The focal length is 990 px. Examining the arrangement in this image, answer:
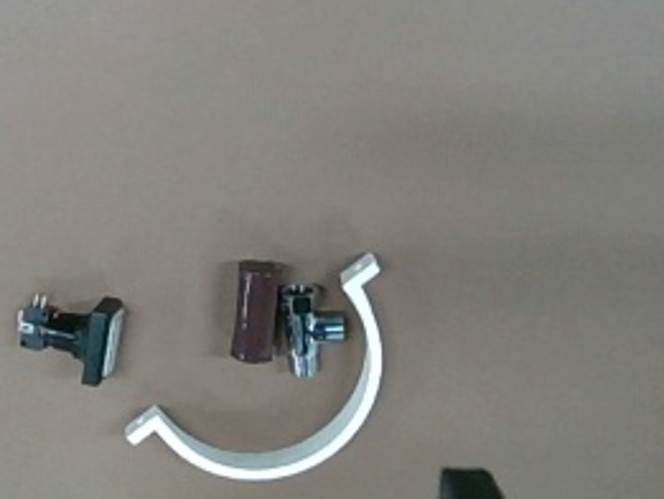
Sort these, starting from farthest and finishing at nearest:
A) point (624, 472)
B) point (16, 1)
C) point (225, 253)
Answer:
point (624, 472) → point (225, 253) → point (16, 1)

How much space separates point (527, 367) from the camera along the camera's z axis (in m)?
0.69

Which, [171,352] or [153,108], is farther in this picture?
[171,352]

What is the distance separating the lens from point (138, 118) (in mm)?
613

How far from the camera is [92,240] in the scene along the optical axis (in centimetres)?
62.9

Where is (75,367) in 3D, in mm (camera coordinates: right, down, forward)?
(-171, 78, 650)

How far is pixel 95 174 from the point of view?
618mm

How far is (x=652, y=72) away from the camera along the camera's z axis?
650 mm

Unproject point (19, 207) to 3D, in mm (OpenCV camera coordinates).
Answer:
(-202, -27, 617)

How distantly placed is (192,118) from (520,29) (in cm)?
21.5

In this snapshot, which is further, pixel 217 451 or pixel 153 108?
pixel 217 451

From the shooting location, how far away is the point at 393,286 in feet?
2.18

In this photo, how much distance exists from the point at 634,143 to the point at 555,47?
0.272 ft

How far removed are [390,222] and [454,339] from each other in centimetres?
9.1

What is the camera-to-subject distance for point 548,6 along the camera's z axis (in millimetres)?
630

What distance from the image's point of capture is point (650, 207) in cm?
67.3

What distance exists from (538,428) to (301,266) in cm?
19.9

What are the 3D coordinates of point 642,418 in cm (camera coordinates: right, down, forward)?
(20.7, 11.2, 71.1)

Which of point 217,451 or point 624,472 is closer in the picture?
point 217,451

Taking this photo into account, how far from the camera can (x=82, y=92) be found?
604mm

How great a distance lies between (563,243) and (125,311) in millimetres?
290

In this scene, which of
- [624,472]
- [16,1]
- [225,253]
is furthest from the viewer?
[624,472]

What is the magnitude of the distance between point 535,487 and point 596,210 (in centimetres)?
19.6
